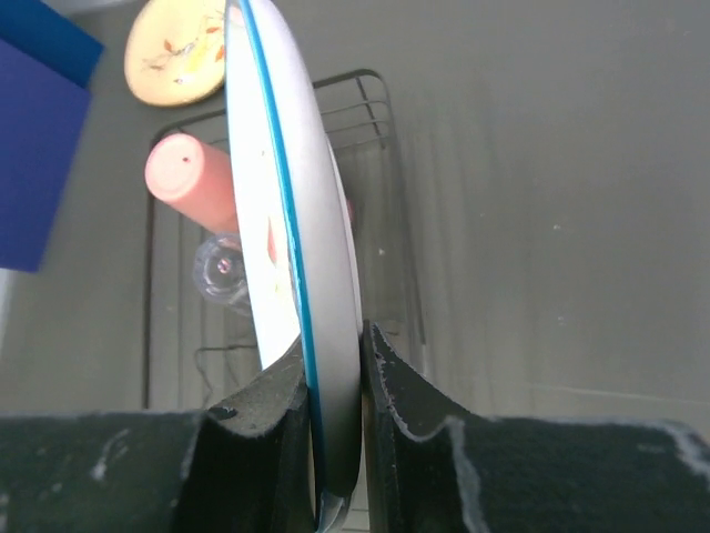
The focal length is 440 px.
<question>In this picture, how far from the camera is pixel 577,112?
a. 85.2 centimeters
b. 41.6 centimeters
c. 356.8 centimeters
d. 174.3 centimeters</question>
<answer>b</answer>
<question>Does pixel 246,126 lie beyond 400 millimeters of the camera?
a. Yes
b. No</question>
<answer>b</answer>
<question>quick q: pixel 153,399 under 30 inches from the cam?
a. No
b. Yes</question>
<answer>b</answer>
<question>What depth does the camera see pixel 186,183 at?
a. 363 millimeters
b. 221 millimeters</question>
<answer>a</answer>
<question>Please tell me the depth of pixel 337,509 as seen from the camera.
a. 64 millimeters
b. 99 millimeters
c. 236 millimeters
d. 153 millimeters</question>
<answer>b</answer>
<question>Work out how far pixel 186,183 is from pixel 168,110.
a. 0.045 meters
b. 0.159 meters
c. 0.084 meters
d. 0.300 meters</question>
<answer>d</answer>
